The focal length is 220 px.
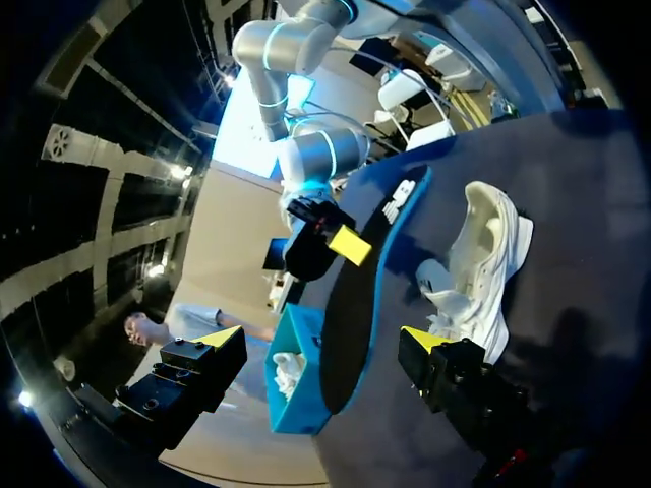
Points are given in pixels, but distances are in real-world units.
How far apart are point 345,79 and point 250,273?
2575 millimetres

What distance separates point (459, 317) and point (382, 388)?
10.98 inches

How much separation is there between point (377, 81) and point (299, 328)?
9.211 feet

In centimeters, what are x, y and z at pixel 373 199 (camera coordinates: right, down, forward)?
(17.7, -17.4, 73.1)

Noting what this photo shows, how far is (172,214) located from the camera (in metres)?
4.533

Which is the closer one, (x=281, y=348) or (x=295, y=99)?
(x=281, y=348)

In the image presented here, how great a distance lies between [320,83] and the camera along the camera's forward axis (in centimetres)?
186.7

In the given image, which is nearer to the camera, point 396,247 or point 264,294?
point 396,247

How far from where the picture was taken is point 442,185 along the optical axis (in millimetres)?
427

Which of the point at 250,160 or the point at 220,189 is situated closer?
the point at 250,160

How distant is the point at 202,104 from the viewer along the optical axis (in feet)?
11.812

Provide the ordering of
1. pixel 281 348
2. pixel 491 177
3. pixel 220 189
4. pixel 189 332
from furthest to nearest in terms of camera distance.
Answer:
pixel 220 189, pixel 189 332, pixel 281 348, pixel 491 177

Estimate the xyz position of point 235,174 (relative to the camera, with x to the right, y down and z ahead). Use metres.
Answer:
(-0.954, -0.811, 2.098)

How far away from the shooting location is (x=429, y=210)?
0.449 meters

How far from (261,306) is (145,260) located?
4.032 metres

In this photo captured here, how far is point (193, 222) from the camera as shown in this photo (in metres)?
2.136

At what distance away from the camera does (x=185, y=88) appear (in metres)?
2.788

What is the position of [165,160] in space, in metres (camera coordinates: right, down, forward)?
(-3.563, -2.005, 3.567)

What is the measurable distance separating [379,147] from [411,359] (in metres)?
2.371

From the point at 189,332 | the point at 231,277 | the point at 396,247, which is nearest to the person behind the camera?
the point at 396,247

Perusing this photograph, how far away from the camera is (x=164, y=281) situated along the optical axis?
4680 mm

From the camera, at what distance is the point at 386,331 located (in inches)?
17.43

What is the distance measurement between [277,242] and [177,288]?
1.485 m
